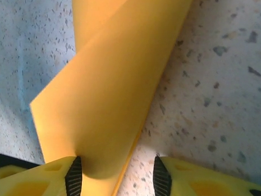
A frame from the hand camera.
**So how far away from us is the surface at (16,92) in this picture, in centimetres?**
20.6 cm

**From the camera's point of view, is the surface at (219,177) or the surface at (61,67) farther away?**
The surface at (61,67)

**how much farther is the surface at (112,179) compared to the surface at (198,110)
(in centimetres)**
2.7 cm

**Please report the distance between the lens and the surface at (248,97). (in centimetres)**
7.1 cm

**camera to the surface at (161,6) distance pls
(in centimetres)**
7.0 cm

